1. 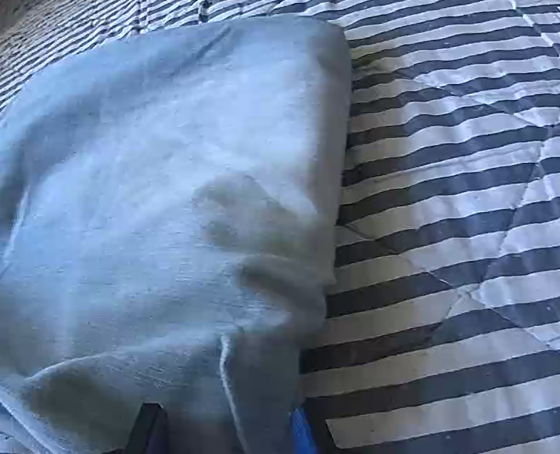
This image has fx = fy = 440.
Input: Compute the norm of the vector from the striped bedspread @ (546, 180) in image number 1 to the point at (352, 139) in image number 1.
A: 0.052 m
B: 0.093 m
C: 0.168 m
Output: B
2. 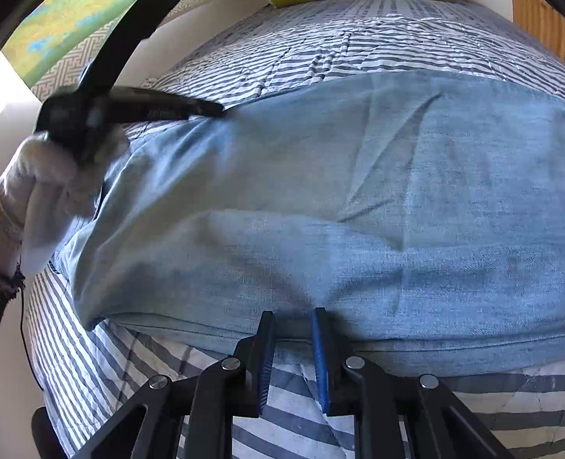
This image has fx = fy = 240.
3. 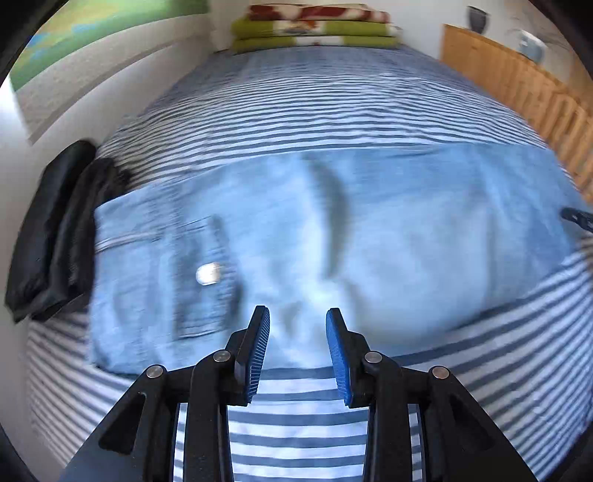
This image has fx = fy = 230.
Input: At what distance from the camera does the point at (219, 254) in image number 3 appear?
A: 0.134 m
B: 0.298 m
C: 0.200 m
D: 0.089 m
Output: C
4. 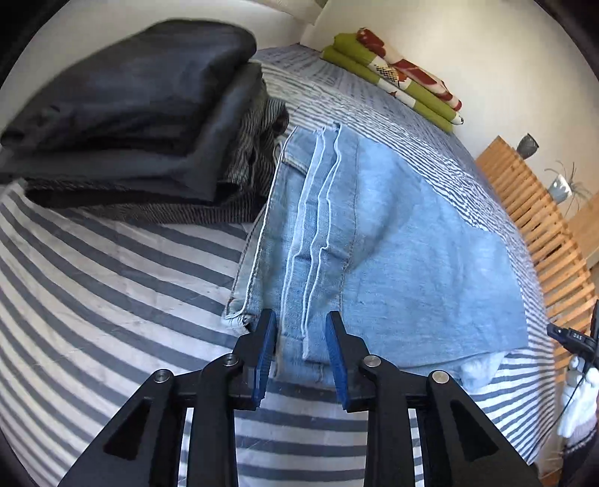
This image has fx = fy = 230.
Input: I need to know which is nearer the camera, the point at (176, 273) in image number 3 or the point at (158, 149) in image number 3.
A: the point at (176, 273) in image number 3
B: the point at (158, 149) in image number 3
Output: A
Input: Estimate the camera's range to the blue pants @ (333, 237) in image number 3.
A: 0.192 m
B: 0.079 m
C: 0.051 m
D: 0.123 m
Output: A
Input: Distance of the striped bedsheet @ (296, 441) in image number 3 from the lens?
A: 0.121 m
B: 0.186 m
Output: A
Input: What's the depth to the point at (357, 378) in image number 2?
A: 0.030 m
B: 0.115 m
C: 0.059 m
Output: C
